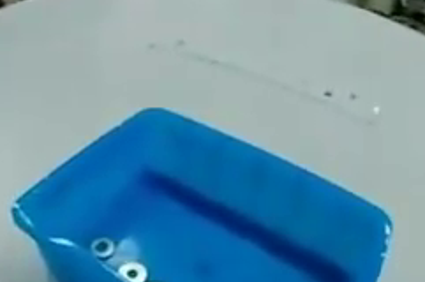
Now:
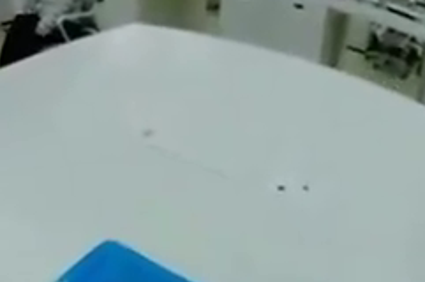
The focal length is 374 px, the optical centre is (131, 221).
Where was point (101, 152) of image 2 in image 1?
[133, 59]
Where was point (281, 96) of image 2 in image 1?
[315, 24]
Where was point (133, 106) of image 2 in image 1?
[163, 24]
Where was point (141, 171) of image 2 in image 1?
[178, 74]
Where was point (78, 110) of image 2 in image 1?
[105, 27]
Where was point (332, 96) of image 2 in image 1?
[366, 29]
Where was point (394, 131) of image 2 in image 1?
out of view
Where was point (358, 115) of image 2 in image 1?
[395, 47]
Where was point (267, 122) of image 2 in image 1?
[304, 42]
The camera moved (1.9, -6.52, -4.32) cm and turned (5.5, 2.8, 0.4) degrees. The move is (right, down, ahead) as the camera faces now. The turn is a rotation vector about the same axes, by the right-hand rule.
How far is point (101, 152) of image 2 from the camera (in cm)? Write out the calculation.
In image 1: (133, 59)
Lens distortion: too large to triangulate
Estimated depth ≈ 48.0 cm
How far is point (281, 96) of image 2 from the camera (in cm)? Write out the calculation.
In image 1: (315, 24)
Lens distortion: too large to triangulate
Estimated depth ≈ 61.5 cm
